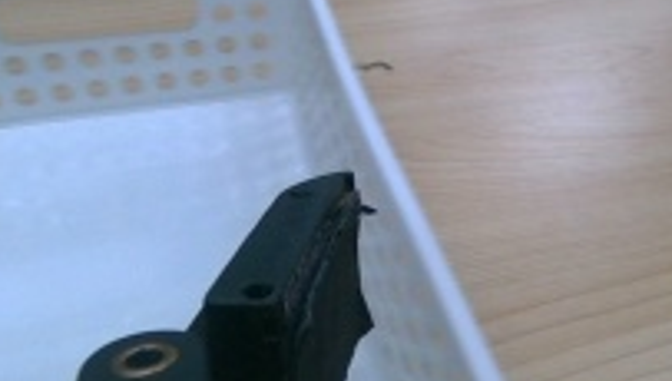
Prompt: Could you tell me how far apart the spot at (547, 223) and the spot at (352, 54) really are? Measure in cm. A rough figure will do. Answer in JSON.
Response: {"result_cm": 15}

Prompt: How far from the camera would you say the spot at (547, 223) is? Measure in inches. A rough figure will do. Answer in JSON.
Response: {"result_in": 11}

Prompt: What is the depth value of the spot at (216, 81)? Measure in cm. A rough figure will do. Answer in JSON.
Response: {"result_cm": 34}

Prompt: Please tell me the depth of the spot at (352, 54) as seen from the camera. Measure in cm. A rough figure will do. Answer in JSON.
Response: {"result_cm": 39}

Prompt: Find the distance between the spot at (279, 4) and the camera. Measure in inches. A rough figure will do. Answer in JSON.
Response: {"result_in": 13}

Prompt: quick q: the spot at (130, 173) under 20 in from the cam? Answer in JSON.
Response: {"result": true}

